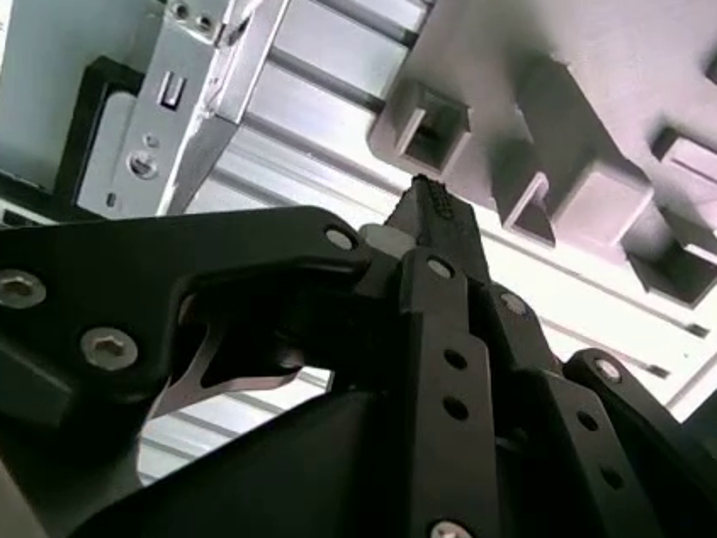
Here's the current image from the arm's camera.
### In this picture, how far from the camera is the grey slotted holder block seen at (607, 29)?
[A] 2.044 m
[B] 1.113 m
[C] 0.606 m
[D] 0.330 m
[D] 0.330 m

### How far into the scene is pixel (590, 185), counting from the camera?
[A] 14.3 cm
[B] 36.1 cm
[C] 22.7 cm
[C] 22.7 cm

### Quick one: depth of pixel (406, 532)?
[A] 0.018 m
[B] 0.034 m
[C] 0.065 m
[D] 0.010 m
[C] 0.065 m

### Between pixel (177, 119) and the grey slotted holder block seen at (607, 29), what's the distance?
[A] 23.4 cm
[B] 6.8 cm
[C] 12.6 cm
[A] 23.4 cm

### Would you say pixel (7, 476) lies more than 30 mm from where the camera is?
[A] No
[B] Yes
[B] Yes

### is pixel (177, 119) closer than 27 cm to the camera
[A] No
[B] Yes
[B] Yes

